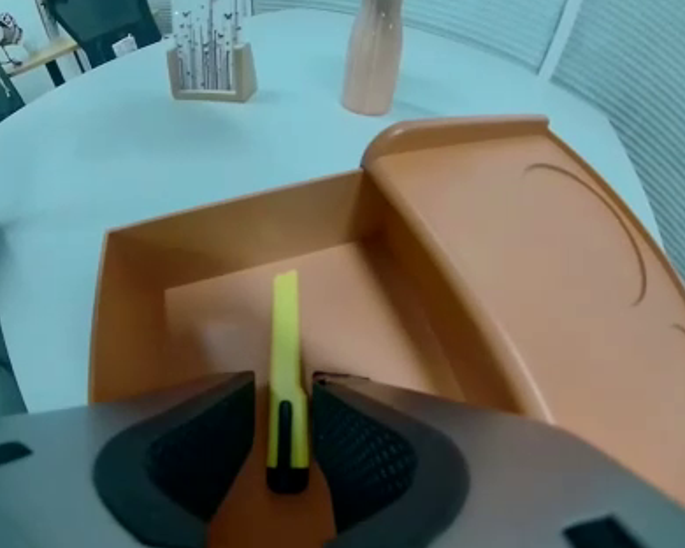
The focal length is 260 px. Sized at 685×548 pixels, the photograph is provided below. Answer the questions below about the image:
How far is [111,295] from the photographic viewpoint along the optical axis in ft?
0.255

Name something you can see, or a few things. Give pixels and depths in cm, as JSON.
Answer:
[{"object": "yellow utility knife", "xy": [285, 380], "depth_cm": 11.9}, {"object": "open orange box", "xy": [229, 281], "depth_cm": 14.2}]

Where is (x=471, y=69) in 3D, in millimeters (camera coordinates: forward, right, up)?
(432, 279, 393)

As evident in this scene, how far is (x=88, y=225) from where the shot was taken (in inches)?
5.67

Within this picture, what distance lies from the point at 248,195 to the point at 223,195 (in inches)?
3.61

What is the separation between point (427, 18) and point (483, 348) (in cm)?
92.8

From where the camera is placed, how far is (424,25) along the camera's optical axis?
595 millimetres

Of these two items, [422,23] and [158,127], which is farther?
[422,23]

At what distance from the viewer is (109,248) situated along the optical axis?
0.266 feet

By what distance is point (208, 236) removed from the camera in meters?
0.114

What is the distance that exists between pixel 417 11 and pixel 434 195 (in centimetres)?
88.8

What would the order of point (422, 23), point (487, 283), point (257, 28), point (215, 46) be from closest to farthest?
1. point (487, 283)
2. point (215, 46)
3. point (257, 28)
4. point (422, 23)

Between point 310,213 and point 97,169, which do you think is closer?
point 310,213

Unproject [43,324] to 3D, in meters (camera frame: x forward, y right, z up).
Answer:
(0.103, -0.187, -0.040)

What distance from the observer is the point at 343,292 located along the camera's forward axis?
0.150m

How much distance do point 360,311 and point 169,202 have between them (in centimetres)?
16.0

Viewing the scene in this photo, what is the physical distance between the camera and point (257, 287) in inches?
5.67

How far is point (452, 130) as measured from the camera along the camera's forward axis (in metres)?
0.117
